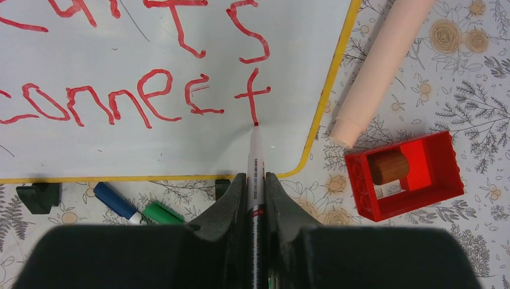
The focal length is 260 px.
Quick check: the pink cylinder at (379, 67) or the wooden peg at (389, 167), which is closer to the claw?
the wooden peg
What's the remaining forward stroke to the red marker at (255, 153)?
~0.008 metres
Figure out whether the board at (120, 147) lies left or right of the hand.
left
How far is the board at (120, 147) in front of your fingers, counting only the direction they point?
~0.043 metres
